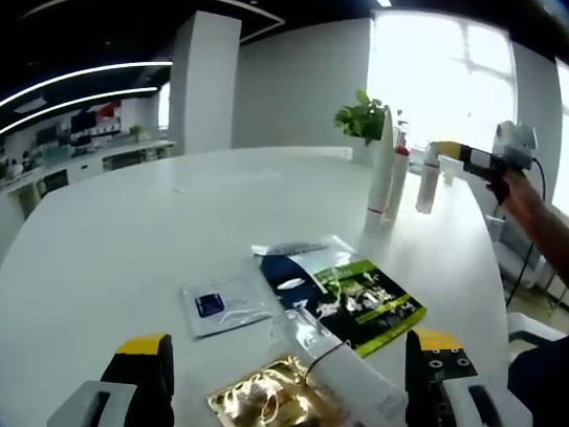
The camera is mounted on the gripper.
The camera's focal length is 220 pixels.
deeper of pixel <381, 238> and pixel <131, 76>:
Pixel <131, 76>
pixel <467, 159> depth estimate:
9.3 inches
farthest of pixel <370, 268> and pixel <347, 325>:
Pixel <370, 268>
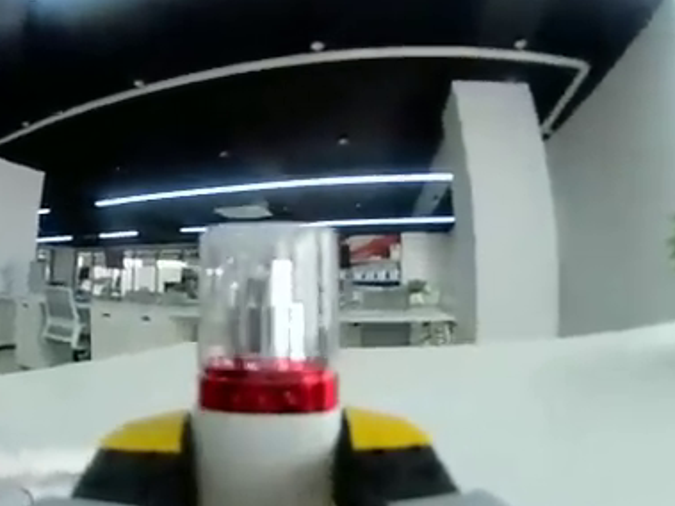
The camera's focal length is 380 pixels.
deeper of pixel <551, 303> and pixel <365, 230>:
Pixel <365, 230>
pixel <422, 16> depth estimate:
83.8 inches
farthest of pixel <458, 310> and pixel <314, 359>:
Pixel <458, 310>
